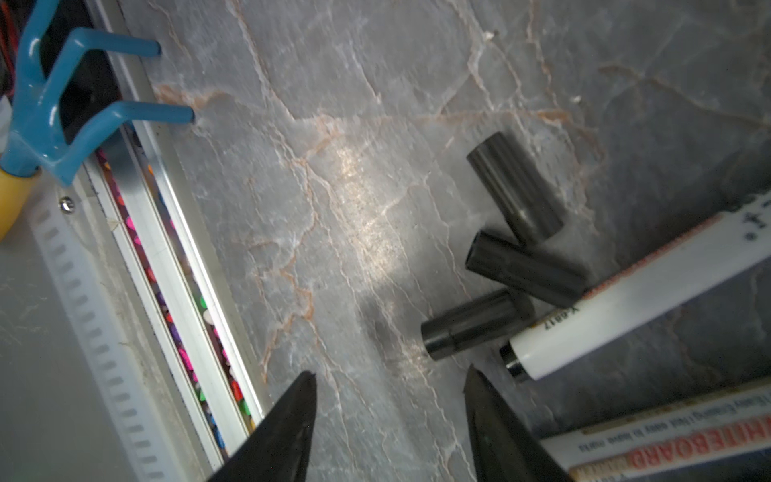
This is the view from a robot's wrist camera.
Figure out the three-component gripper-frame offset to the ribbed black pen cap at x=496, y=159. (Unit: centimeters) Reply in plain English. 3.2 cm to the right, 7.0 cm up and 2.0 cm forward in the gripper frame.
For the fingertips to meet the short black plastic pen cap at x=496, y=315, what sideways, vertical and forward/back shift is required, in centimeters? Answer in a sentence. It needs 3.6 cm to the right, 2.4 cm up and 0.8 cm forward.
